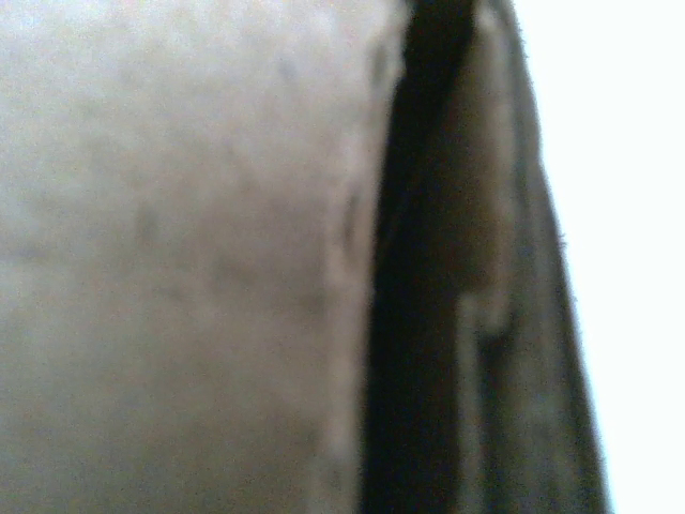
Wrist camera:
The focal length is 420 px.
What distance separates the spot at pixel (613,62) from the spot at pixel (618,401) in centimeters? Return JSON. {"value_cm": 18.1}
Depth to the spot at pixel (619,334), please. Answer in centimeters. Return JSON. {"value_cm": 19.9}
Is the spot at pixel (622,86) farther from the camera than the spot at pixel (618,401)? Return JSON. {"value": true}
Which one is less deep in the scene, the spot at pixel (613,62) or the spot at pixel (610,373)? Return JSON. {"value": "spot at pixel (610,373)"}
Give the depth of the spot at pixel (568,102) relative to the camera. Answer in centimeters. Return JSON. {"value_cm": 22.4}
